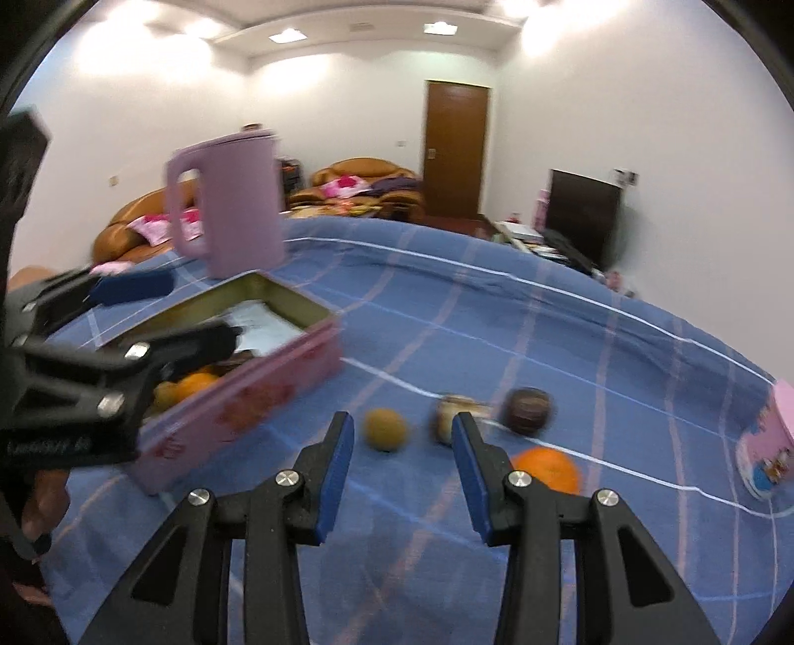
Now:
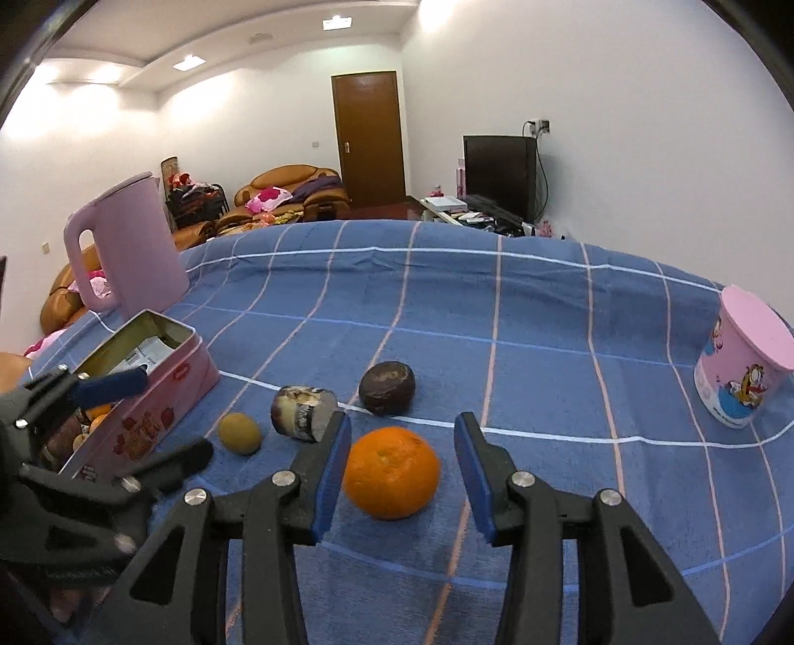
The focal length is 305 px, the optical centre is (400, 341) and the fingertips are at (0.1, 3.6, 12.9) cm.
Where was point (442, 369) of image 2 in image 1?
[563, 403]
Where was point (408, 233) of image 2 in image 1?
[535, 268]
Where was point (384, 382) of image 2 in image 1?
[529, 405]
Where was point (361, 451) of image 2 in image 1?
[530, 465]
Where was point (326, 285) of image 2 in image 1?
[454, 297]
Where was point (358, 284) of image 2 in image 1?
[485, 304]
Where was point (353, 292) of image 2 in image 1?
[480, 311]
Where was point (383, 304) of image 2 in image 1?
[509, 330]
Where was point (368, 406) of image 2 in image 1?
[510, 423]
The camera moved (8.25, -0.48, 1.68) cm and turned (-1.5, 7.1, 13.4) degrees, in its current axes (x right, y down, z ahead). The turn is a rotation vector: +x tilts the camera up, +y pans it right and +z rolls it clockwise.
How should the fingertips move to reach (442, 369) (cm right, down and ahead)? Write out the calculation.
Same point in image 1: (563, 403)
Lens distortion: too large to triangulate
Estimated depth ≈ 22.3 cm
Right of the camera = (x - centre x) × depth / focal length = (442 - 400) × 22.3 / 305 = 3.1 cm
Down from the camera = (y - centre y) × depth / focal length = (369 - 341) × 22.3 / 305 = 2.0 cm
From the fingertips = (right, down, depth) - fingertips = (3.1, 2.0, 22.3) - (0.1, 3.6, 12.9) = (3.0, -1.6, 9.4) cm
Would the fingertips close on that exact spot? no
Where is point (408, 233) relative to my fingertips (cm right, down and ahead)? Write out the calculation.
Same point in image 1: (535, 268)
Lens distortion: too large to triangulate
Estimated depth ≈ 30.6 cm
Right of the camera ≈ 0.8 cm
Down from the camera ≈ -11.3 cm
From the fingertips = (right, down, depth) - fingertips = (0.8, -11.3, 30.6) - (0.1, 3.6, 12.9) = (0.7, -14.9, 17.7) cm
Would the fingertips close on that exact spot? no
